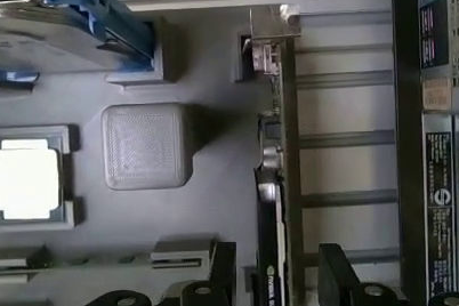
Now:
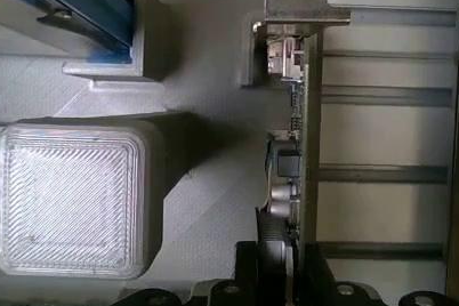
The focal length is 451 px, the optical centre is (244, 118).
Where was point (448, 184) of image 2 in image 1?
[395, 142]
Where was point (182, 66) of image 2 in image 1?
[189, 70]
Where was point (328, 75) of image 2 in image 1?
[300, 68]
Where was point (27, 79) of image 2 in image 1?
[74, 89]
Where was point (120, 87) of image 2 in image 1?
[145, 89]
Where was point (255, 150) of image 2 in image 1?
[249, 127]
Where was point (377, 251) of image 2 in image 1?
[348, 198]
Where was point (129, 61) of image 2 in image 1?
[151, 69]
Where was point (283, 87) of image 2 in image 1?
[266, 79]
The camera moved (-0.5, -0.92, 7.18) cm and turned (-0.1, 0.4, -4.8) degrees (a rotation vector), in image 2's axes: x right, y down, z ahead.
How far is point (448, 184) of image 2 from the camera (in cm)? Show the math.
Match in image 1: (395, 142)
Lens distortion: small
Corrected for the turn = (395, 142) rotated by (0.1, -0.4, 4.8) degrees = (389, 154)
Parallax in x = 389 - 448 = -59 px
Pixels from centre = 389 - 244 = 145 px
Depth = (focal length * move right - pixels from centre * move ahead) / parallax = (451 * (-0.5) - 145 * 7.18) / (-59) = (-225.5 - 1041.1) / (-59) = -1266.6 / (-59) = 21.5 cm
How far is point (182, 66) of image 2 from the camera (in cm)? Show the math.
Match in image 1: (189, 70)
Lens distortion: small
Corrected for the turn = (189, 70) rotated by (0.1, -0.4, 4.8) degrees = (190, 65)
Parallax in x = 190 - 182 = 8 px, too small to triangulate
Estimated depth ≈ 21.8 cm
